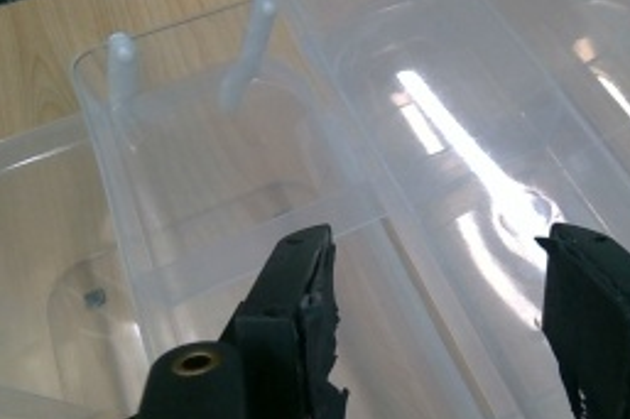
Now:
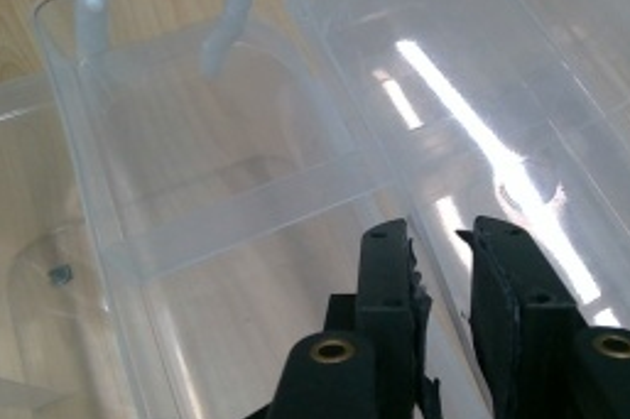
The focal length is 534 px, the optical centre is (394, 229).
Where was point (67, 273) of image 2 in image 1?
[101, 296]
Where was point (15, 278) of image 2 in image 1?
[54, 302]
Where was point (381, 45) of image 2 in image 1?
[387, 78]
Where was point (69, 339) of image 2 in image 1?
[103, 358]
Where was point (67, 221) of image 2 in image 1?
[101, 249]
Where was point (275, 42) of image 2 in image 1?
[292, 78]
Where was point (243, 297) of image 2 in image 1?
hidden
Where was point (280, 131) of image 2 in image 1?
[297, 160]
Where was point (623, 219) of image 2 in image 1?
[628, 237]
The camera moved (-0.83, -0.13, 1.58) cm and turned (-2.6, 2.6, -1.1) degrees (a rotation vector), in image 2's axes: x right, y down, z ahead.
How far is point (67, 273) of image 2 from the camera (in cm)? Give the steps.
Match in image 1: (101, 296)
Lens distortion: small
Corrected for the turn = (101, 296) rotated by (2.6, -2.6, 1.1) degrees = (69, 267)
Parallax in y = 267 - 273 = -6 px, too small to triangulate
Depth by eye ≈ 29.3 cm
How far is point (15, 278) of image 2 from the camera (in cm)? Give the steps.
Match in image 1: (54, 302)
Lens distortion: small
Corrected for the turn = (54, 302) rotated by (2.6, -2.6, 1.1) degrees = (20, 272)
Parallax in y = 272 - 278 = -6 px, too small to triangulate
Depth by eye ≈ 29.1 cm
